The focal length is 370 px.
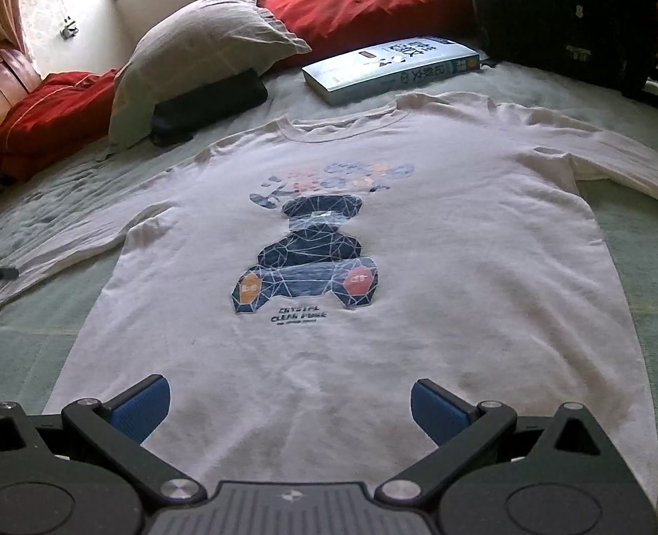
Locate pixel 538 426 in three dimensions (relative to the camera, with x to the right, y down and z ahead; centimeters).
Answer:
(5.4, 3.8, 7.8)

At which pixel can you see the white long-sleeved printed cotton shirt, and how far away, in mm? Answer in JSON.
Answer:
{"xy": [355, 229], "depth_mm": 282}

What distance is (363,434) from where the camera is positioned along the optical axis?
17.5 centimetres

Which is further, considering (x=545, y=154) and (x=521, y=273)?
(x=545, y=154)

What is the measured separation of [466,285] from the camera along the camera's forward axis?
0.22 meters

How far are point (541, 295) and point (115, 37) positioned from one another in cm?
277.5

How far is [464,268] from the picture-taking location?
0.759 feet

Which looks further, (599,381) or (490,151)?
(490,151)

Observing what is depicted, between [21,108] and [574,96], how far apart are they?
1.39 metres

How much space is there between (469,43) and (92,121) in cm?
88.5

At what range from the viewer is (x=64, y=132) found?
2.502 feet

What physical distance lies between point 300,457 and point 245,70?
0.65 m

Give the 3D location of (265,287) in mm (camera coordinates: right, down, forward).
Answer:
(-45, 14, 264)

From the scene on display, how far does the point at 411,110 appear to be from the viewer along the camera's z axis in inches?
16.45

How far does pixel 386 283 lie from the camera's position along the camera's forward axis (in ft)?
0.79

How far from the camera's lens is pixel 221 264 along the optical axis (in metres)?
0.29

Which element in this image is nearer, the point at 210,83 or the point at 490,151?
the point at 490,151

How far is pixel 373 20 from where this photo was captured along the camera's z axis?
2.154 ft
